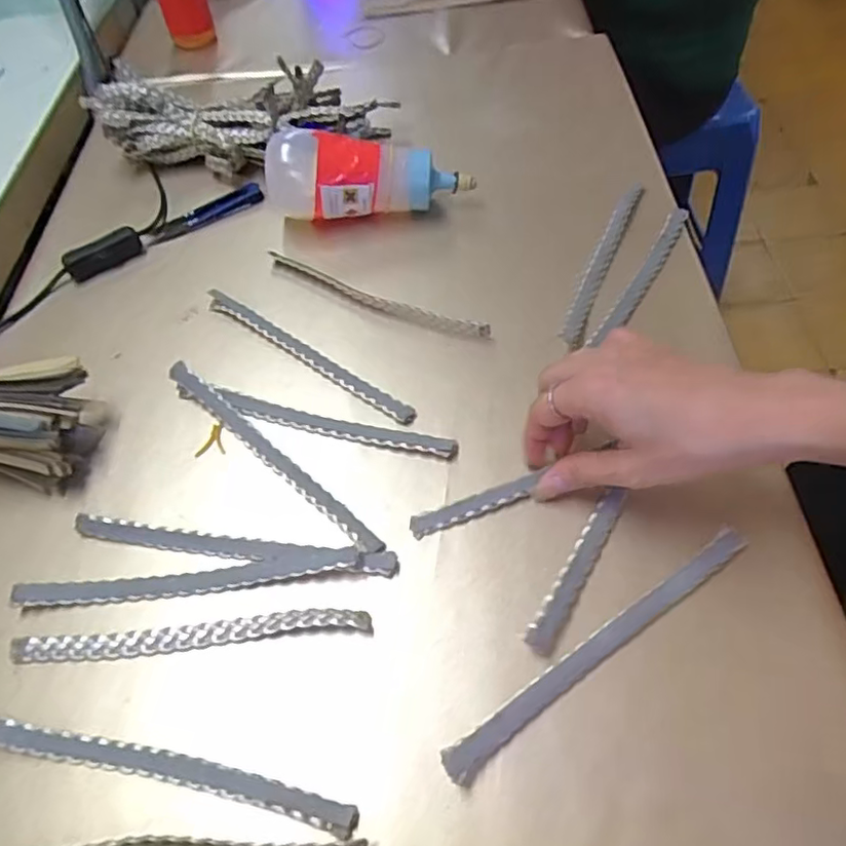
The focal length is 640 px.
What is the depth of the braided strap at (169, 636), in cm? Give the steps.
Edges: (9, 655), (372, 620)
True size ≈ 19.2 cm
Size in the image = √((372 - 9)² + (655 - 620)²) = 365 px
Distance = focal length × true size / size in the image = 640 × 19.2 / 365 = 33.7 cm
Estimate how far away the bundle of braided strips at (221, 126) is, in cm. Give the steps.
Edges: (98, 124), (399, 106)
True size ≈ 26.6 cm
Size in the image = √((399 - 98)² + (124 - 106)²) = 302 px
Distance = focal length × true size / size in the image = 640 × 26.6 / 302 = 56.4 cm
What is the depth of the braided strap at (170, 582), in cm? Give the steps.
Edges: (10, 601), (359, 560)
True size ≈ 19.2 cm
Size in the image = √((359 - 10)² + (601 - 560)²) = 351 px
Distance = focal length × true size / size in the image = 640 × 19.2 / 351 = 35.0 cm
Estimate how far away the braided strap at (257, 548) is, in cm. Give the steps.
Edges: (74, 526), (398, 564)
True size ≈ 18.4 cm
Size in the image = √((398 - 74)² + (564 - 526)²) = 326 px
Distance = focal length × true size / size in the image = 640 × 18.4 / 326 = 36.1 cm
